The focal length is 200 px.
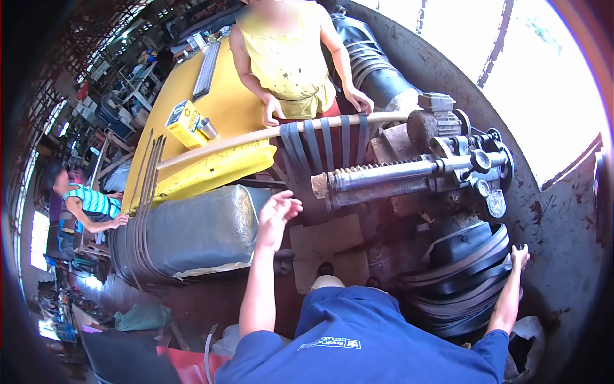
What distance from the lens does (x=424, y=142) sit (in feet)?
1.965

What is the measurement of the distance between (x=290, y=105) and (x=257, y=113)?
0.186m

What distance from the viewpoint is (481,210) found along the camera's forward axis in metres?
0.462

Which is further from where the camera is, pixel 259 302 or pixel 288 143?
pixel 288 143

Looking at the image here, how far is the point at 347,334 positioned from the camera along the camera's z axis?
10.53 inches

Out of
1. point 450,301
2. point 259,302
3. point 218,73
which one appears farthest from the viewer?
point 218,73

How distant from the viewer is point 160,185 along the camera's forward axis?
91.0cm

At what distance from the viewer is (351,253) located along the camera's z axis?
144.3 centimetres

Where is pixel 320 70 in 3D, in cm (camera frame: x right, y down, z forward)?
(4.8, -57.8, 77.1)

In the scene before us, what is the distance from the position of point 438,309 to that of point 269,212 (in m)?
0.650

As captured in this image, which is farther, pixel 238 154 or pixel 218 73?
pixel 218 73

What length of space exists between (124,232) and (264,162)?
1027mm

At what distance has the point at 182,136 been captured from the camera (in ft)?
2.630

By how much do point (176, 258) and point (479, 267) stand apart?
1.246 m

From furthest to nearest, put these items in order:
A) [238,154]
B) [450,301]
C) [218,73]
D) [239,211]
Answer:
[218,73] → [238,154] → [239,211] → [450,301]

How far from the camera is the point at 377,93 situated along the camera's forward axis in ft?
3.148

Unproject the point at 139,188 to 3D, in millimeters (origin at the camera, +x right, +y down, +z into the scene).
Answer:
(-1154, -57, 956)

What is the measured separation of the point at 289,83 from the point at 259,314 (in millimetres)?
849

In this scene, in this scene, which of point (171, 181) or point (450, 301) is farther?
point (171, 181)

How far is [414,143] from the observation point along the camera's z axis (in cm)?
66.4

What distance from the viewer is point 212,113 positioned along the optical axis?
110.9cm

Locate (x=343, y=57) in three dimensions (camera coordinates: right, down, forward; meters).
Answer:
(0.159, -0.670, 0.767)

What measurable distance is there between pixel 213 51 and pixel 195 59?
13.06 inches
